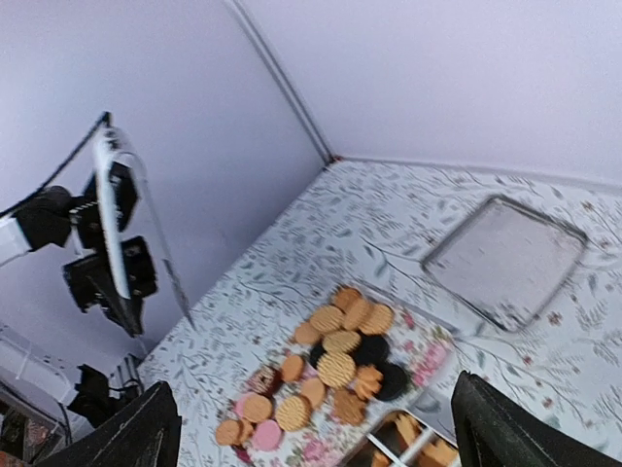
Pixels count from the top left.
Q1. Is the floral tray at (420, 342) more than 500 millimetres distant from the gripper fingertips along a straight line?
A1. No.

Q2. relative to the floral tray at (420, 342), is the bare metal tray at (508, 258) down or up in the photo
A2. up

Q3. Does the bare metal tray at (508, 258) need moving right or left to be centred horizontally in the frame?
A3. left

Q4. Does moving the gripper forward 210 millimetres result in the fingertips stopping short of the bare metal tray at (508, 258)?
A4. Yes.

